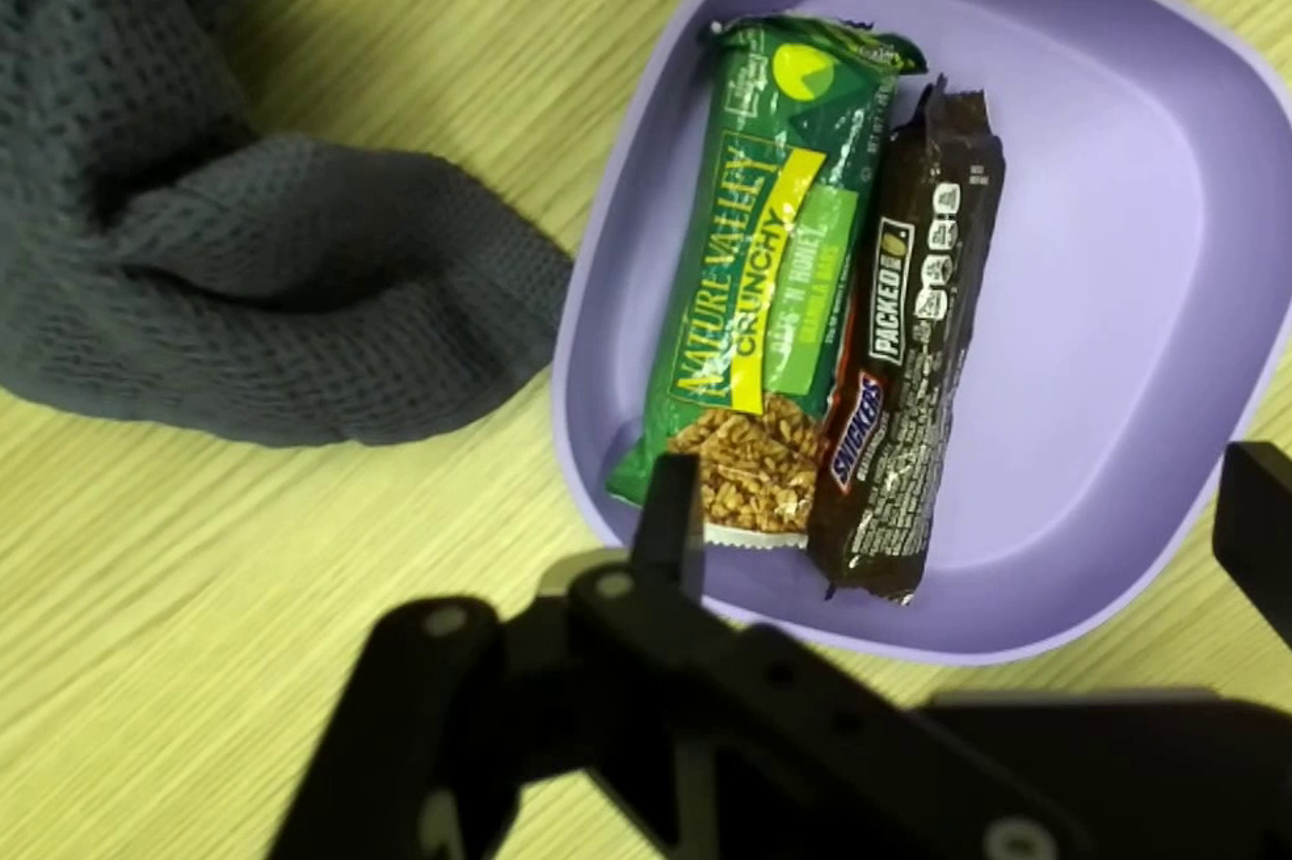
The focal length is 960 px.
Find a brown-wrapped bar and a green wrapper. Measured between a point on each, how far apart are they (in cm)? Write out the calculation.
Brown-wrapped bar: at (921, 254), depth: about 23.3 cm
Green wrapper: at (809, 68), depth: about 22.2 cm
Gap across the image: about 5.0 cm
Depth gap = 23.3 - 22.2 = 1.1 cm
Total distance = sqrt(gap across the image^2 + depth gap^2) = sqrt(5.0^2 + 1.1^2) = 5.1 cm
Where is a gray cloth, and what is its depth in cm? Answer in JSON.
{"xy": [280, 287], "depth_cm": 21.1}
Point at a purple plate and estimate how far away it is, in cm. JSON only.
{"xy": [1160, 213], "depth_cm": 28.0}
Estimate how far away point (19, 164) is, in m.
0.174
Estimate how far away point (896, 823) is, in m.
0.073
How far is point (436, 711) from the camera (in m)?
0.094
